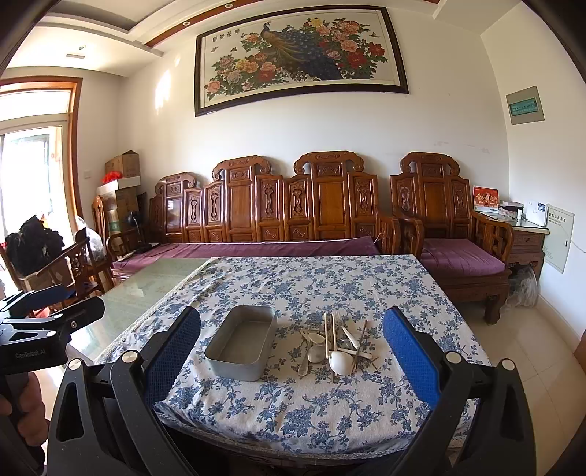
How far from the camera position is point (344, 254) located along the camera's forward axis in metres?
1.312

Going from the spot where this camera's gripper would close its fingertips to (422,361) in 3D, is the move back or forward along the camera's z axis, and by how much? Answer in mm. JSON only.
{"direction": "back", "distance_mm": 58}

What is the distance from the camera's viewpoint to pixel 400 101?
1336 millimetres

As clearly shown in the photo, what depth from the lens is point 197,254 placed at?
1.560m

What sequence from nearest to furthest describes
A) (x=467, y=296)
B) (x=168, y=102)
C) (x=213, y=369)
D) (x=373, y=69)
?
(x=213, y=369)
(x=467, y=296)
(x=373, y=69)
(x=168, y=102)

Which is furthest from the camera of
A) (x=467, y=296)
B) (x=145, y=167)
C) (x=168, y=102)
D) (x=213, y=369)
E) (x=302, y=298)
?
(x=145, y=167)

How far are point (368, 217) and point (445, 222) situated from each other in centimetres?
62.6

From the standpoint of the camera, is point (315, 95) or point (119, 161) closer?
point (315, 95)

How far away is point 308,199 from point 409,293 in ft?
3.743

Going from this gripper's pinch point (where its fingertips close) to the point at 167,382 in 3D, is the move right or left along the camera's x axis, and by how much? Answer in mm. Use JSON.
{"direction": "left", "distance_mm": 55}

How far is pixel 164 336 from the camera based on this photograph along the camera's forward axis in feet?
0.272

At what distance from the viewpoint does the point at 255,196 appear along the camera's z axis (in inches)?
67.72

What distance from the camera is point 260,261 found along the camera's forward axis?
1.033 m

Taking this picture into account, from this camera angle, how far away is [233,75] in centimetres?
148.5

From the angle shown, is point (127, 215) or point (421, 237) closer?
point (421, 237)

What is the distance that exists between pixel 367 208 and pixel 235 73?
1.601 metres

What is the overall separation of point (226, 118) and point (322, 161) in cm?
91.1

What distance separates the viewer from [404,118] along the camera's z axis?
54.12 inches

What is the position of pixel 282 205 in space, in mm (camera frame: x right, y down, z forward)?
(-72, -311, 1686)

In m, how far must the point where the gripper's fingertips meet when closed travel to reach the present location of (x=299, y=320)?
0.489

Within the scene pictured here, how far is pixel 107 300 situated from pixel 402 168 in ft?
6.450

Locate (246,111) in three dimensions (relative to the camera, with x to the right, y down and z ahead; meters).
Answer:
(-0.372, -1.118, 1.599)

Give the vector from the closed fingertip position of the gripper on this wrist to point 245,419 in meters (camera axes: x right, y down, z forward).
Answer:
(-0.083, 0.266, 0.177)

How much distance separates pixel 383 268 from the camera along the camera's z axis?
0.838m

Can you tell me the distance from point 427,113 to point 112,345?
2253 millimetres

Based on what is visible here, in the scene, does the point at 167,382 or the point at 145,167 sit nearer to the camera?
the point at 167,382

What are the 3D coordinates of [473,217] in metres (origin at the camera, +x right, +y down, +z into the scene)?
(1.392, -0.229, 1.306)
